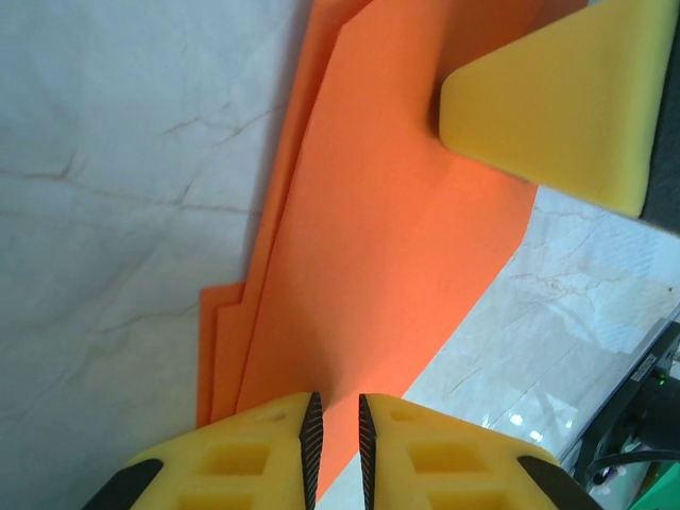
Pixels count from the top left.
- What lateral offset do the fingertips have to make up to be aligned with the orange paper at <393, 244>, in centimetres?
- Right 1.3 centimetres.
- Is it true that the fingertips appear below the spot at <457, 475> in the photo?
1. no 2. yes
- 1. no
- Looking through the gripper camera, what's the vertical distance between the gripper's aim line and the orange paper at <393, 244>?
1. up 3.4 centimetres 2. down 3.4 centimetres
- 1. up 3.4 centimetres
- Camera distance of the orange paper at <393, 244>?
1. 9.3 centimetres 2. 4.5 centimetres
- 1. 9.3 centimetres
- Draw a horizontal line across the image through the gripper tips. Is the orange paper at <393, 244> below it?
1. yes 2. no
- 2. no
